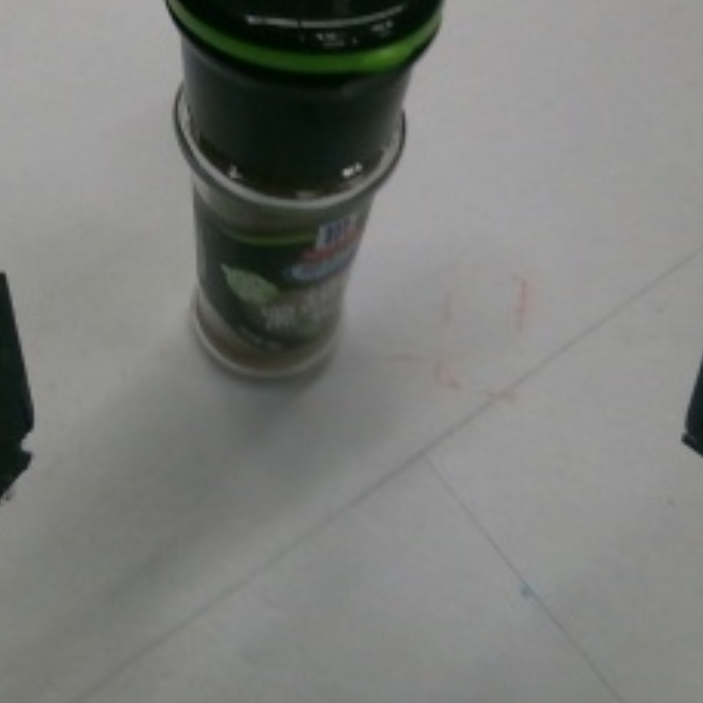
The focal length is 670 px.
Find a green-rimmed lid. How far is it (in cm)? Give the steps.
Position in the image: (299, 32)
Endpoints: (188, 33), (434, 33)
Size in the image = 434 - 188 = 246 px
Physical size ≈ 3.5 cm
Distance = focal length · physical size / size in the image = 670 · 3.5 / 246 = 9.5 cm
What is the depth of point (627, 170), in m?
0.233
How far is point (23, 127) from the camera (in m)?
0.210
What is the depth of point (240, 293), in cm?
14.5
